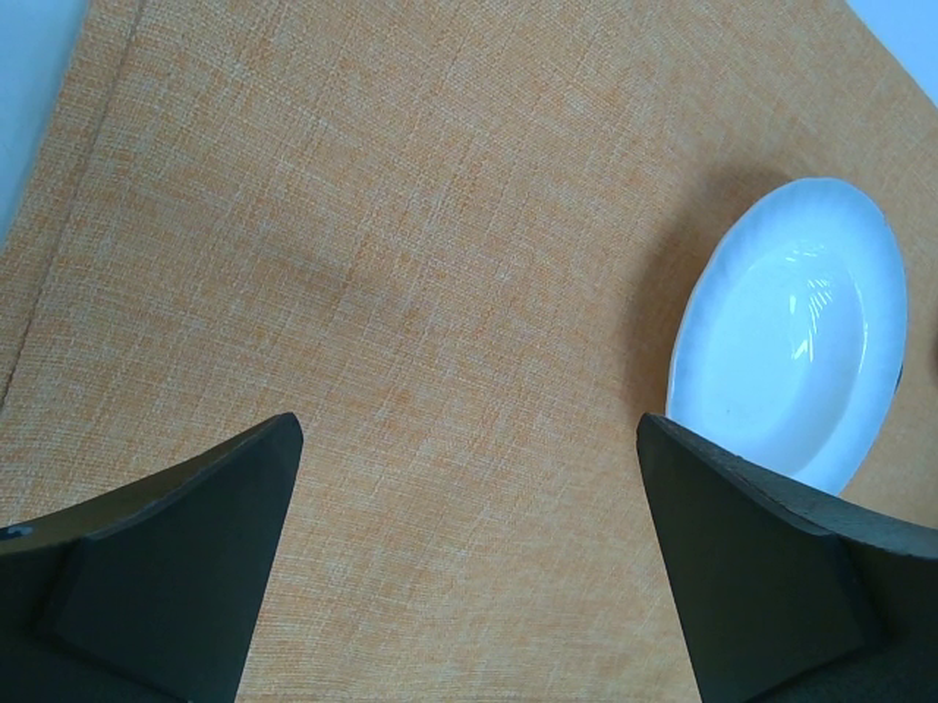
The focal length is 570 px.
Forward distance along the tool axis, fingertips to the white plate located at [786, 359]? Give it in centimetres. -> 8.6 centimetres more.
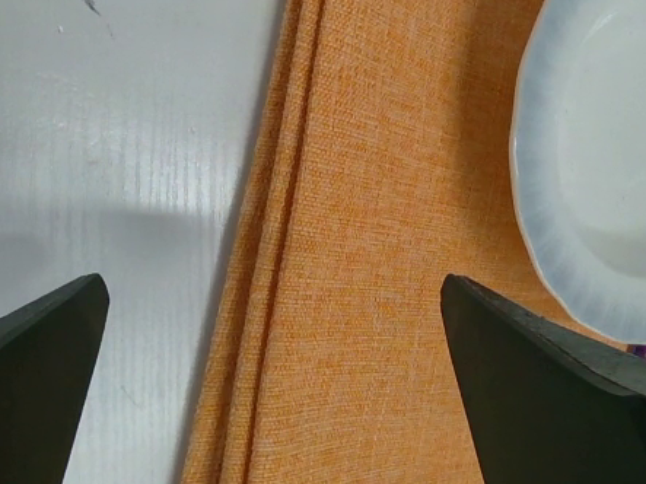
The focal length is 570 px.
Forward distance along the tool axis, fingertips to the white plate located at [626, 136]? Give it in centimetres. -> 13.8 centimetres more.
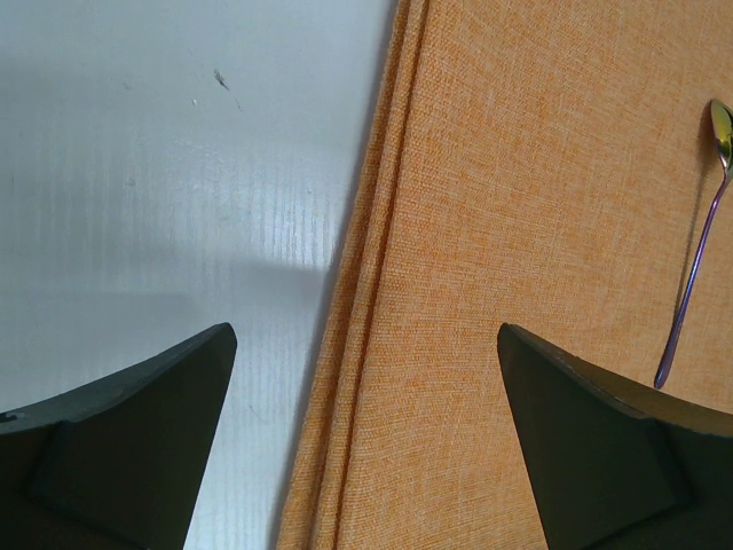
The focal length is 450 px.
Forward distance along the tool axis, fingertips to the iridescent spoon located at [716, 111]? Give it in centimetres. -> 19.9 centimetres more.
